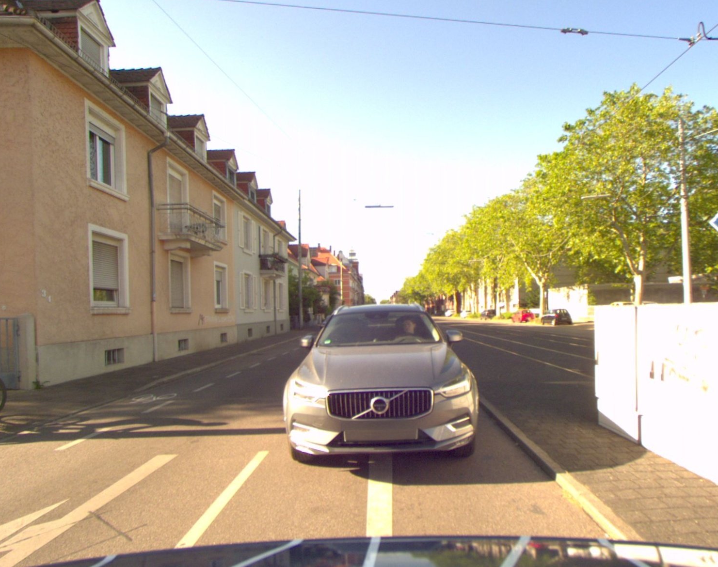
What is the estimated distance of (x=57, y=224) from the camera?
34.2 feet

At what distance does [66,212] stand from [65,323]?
102 inches

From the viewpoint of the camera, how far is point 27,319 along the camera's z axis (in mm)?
9473

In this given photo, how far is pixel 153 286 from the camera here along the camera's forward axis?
46.5 feet

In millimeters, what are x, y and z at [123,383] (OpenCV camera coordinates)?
(-5748, 2466, 10905)

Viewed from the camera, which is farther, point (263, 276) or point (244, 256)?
point (263, 276)

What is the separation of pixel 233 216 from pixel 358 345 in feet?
58.5

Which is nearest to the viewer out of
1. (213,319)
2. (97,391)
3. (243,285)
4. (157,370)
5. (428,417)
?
(428,417)

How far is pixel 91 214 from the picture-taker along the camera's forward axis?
11589mm

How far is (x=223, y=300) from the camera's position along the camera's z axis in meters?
21.2

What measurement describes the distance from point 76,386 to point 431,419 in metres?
9.94

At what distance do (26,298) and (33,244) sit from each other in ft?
3.69

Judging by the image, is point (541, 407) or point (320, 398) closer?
point (320, 398)

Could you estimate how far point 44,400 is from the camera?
9001mm

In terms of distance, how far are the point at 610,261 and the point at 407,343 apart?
1521 inches

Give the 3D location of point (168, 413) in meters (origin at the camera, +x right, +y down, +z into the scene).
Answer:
(-3.40, 2.33, 7.89)

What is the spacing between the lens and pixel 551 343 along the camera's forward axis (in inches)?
694

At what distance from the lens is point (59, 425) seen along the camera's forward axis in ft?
23.8

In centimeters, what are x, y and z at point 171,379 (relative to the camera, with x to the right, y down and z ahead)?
(-477, 248, 1129)

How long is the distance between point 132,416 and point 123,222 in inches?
281

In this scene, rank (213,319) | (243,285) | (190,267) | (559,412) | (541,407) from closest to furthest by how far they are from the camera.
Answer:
(559,412) < (541,407) < (190,267) < (213,319) < (243,285)

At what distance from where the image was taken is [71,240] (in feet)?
35.5

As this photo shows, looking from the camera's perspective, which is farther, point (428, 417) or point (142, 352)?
point (142, 352)
